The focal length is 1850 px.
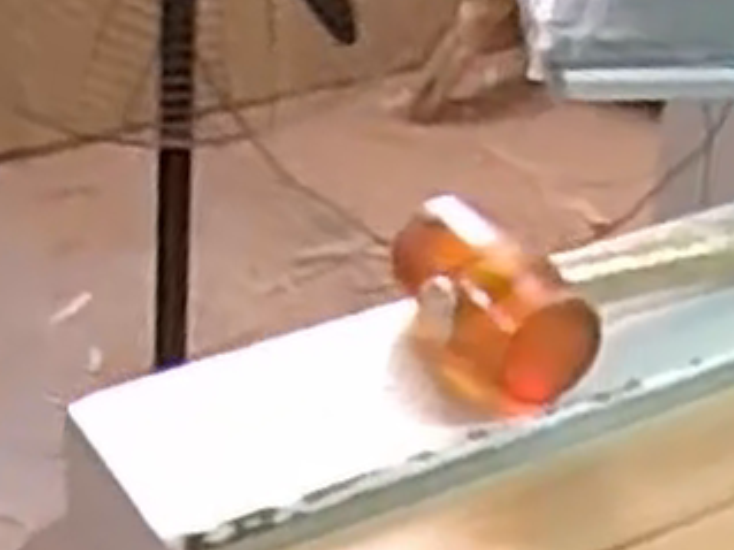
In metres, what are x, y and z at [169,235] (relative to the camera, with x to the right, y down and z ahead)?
(-0.214, -0.043, 2.006)

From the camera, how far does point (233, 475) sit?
0.850 meters

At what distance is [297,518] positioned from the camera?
2.718ft

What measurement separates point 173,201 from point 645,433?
45.05 inches

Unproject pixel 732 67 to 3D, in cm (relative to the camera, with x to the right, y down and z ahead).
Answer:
(20.6, -11.7, 103.1)

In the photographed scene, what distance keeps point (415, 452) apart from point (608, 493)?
0.301 ft

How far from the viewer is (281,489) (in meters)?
0.846

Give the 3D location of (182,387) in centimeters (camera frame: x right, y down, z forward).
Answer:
(-8.9, 5.4, 90.3)

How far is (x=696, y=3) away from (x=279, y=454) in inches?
17.68

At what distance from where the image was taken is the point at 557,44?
109.3 centimetres

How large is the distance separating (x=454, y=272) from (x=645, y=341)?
0.118m

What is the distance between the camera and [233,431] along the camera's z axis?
877 mm

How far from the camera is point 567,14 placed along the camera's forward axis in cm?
112.2

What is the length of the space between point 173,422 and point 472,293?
153 mm

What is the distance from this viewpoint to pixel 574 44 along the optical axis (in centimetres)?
109.4

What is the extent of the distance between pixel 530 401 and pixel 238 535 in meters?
0.163

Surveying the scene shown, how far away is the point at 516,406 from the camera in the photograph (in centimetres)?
89.2

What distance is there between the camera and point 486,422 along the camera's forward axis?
0.888 meters
